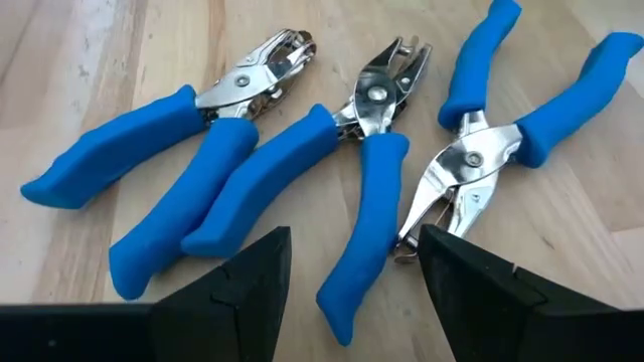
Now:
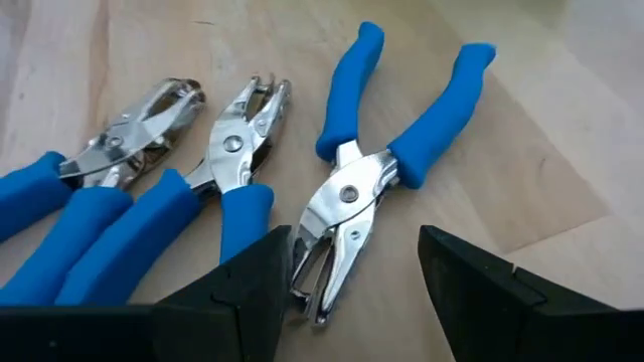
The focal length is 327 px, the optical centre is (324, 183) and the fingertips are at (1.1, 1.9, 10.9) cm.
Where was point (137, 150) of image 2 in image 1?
[261, 91]
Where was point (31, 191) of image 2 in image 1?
[170, 115]
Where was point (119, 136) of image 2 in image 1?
[246, 76]
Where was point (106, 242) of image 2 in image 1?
[251, 166]
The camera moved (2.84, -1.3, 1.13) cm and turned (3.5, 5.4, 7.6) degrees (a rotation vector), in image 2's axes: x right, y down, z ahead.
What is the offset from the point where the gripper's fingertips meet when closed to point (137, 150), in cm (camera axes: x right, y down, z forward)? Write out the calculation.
Same point in image 1: (261, 91)
Lens distortion: small
Corrected for the turn = (261, 91) rotated by (-3.5, -5.4, -7.6) degrees = (219, 121)
Shift in x = 219 - 137 = 82 px
Pixels from centre = 219 - 324 = -105 px
Depth = (focal length * move right - pixels from centre * move ahead) / shift = (327 * 2.84 - (-105) * 1.13) / 82 = (928.68 - (-118.65)) / 82 = 1047.33 / 82 = 12.8 cm
Right of the camera = (x - centre x) * depth / focal length = (137 - 324) * 12.8 / 327 = -7.3 cm
Down from the camera = (y - centre y) * depth / focal length = (150 - 183) * 12.8 / 327 = -1.3 cm
From the fingertips = (right, down, depth) - fingertips = (-7.3, -1.3, 12.8) - (1.1, 1.9, 10.9) = (-8.4, -3.2, 1.9) cm
If I closed now, would that point be between the fingertips? no
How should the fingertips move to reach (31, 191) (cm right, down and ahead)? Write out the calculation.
Same point in image 1: (170, 115)
Lens distortion: small
Corrected for the turn = (170, 115) rotated by (-3.5, -5.4, -7.6) degrees = (125, 156)
Shift in x = 125 - 31 = 94 px
Pixels from centre = 125 - 324 = -199 px
Depth = (focal length * move right - pixels from centre * move ahead) / shift = (327 * 2.84 - (-199) * 1.13) / 94 = (928.68 - (-224.87)) / 94 = 1153.55 / 94 = 12.3 cm
Right of the camera = (x - centre x) * depth / focal length = (31 - 324) * 12.3 / 327 = -11.0 cm
Down from the camera = (y - centre y) * depth / focal length = (191 - 183) * 12.3 / 327 = 0.3 cm
From the fingertips = (right, down, depth) - fingertips = (-11.0, 0.3, 12.3) - (1.1, 1.9, 10.9) = (-12.1, -1.6, 1.4) cm
If I closed now, would that point be between the fingertips? no
